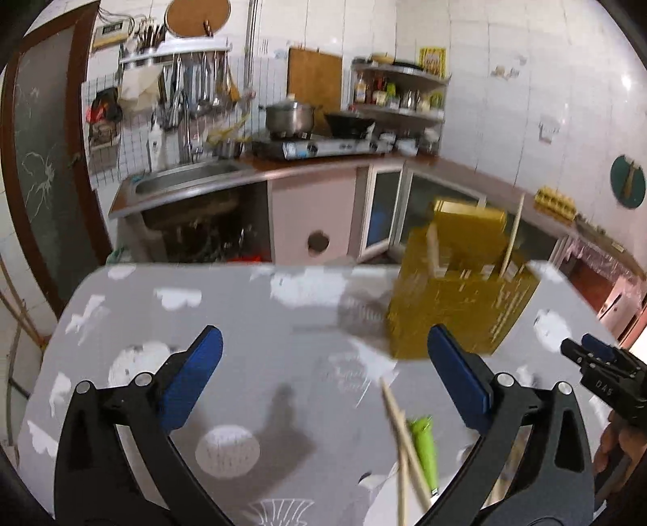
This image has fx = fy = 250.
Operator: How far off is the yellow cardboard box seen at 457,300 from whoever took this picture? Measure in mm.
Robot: Approx. 211 millimeters.
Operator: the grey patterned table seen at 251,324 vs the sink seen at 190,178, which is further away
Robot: The sink.
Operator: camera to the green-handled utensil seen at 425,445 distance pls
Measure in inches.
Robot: Approx. 6.7 inches.
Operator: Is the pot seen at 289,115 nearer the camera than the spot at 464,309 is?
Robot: No.
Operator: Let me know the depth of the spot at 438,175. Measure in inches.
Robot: Approx. 50.1 inches.
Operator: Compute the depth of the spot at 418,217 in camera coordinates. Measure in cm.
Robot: Approx. 151.2 centimeters.
